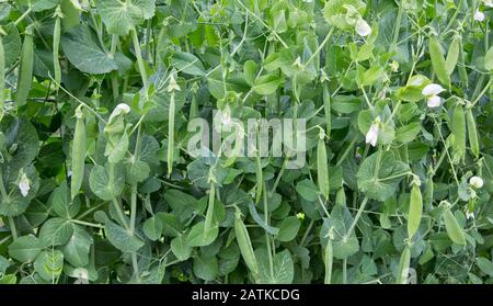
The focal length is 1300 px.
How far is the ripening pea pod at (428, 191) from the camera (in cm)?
136.3
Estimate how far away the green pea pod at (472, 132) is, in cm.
133.8
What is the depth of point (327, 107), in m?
1.284
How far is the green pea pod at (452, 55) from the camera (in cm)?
131.7
